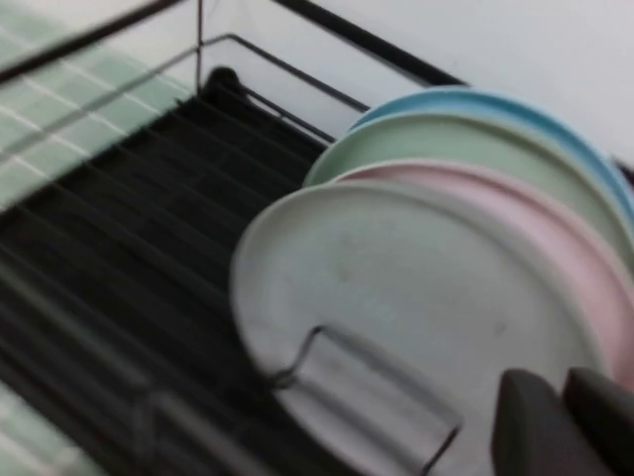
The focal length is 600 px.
- From where this photo was taken, how far away is the surface at (365, 252)? [centimetres] Answer in a sentence.
- I'd say 29.0 centimetres.
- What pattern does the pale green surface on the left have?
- It has a grid of pale lines, like square tiles.
- How far does the camera sit from the grey plate located at (397, 288)? [centimetres] Tell me briefly.
- 29.0 centimetres.
- What's the length of the vector from the grey plate located at (397, 288) to the surface at (473, 123)? [centimetres] Tell me briefly.
- About 8.6 centimetres.
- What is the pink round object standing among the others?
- It is a pink plate.
- Taking the surface at (468, 250) as the reference, how far behind it is the surface at (502, 108) in depth? [centimetres] Answer in a sentence.
- Depth difference is 4.8 centimetres.
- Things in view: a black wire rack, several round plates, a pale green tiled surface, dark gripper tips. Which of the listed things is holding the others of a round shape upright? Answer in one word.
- Rack
